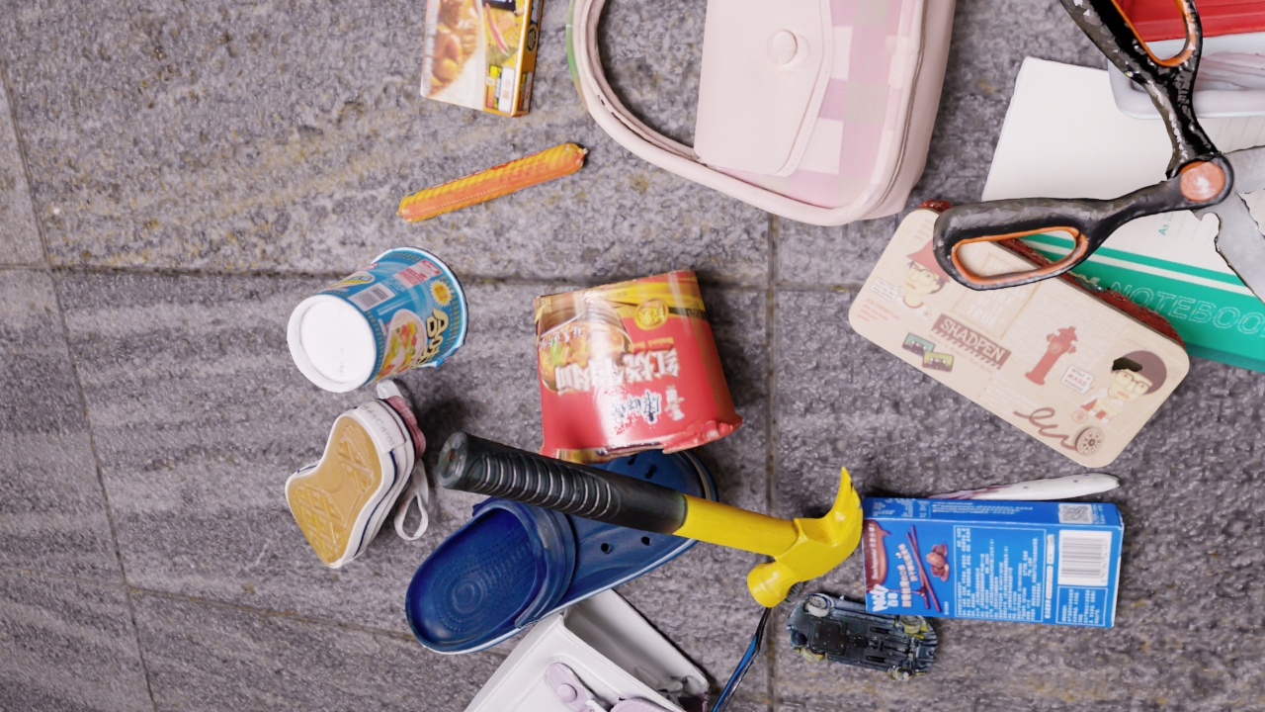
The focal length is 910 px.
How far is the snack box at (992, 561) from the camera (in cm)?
60.3
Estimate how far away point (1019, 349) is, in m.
0.497
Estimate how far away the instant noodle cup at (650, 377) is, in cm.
60.5
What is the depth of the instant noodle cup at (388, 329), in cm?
66.8
